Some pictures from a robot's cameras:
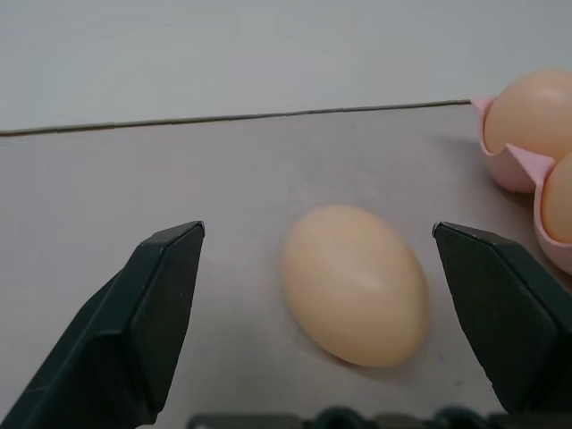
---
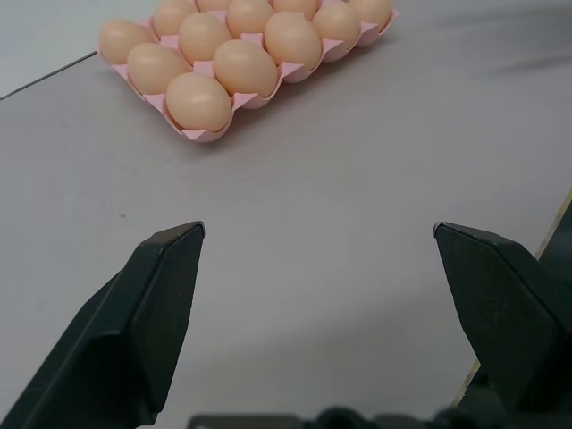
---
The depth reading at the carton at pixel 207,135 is 237 millimeters.
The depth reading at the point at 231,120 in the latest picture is 246 millimeters.
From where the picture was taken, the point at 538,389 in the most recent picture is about 64 millimeters away.
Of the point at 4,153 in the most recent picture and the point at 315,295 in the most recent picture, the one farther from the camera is the point at 4,153 in the most recent picture.
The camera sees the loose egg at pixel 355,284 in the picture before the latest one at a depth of 88 millimeters.
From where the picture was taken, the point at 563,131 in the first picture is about 121 millimeters away.
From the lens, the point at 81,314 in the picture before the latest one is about 62 millimeters away.
